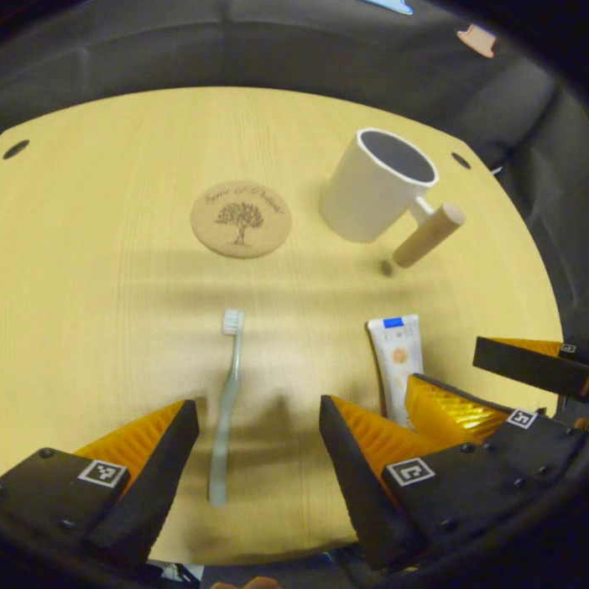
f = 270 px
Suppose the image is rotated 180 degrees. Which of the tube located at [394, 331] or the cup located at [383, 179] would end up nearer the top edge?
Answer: the tube
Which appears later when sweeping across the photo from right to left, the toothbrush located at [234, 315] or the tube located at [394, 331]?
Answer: the toothbrush
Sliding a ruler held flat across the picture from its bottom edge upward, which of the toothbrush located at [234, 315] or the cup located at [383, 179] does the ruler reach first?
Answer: the toothbrush
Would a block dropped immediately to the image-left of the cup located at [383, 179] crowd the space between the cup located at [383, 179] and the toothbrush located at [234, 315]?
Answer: yes
